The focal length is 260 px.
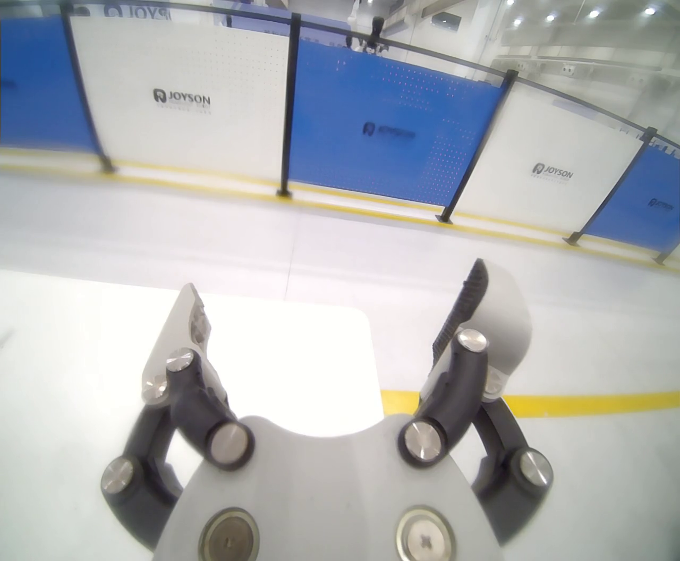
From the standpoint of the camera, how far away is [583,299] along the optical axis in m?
1.72

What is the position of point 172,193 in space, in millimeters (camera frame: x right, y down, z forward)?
(-1198, -550, 1833)

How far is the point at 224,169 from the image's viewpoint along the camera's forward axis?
6.640ft

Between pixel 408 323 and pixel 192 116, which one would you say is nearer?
pixel 408 323

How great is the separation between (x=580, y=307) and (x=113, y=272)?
9.345 feet

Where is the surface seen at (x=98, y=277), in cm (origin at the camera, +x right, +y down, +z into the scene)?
(-118.5, 4.4, 121.4)

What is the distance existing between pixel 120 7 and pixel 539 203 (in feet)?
11.25

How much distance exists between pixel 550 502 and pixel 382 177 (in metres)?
2.07

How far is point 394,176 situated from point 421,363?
1.50m

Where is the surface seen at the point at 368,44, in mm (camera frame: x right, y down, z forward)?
(207, -1431, 1569)

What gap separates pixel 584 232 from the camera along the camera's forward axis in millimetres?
2440

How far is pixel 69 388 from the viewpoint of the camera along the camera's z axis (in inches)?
12.19

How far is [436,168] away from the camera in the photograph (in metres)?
2.04

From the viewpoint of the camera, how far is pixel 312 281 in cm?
142.7

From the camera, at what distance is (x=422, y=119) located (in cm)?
181.9

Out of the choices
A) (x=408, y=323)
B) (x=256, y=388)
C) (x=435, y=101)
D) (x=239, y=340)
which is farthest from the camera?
(x=435, y=101)

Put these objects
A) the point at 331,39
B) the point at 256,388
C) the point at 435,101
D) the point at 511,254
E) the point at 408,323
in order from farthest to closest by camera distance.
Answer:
the point at 511,254 > the point at 435,101 > the point at 331,39 > the point at 408,323 > the point at 256,388

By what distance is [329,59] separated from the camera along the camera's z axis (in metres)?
1.59

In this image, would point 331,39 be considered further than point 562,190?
No

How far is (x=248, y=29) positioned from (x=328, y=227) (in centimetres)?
130.6

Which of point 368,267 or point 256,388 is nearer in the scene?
point 256,388

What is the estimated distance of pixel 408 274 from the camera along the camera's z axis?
160.9 centimetres

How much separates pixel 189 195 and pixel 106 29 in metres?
1.11
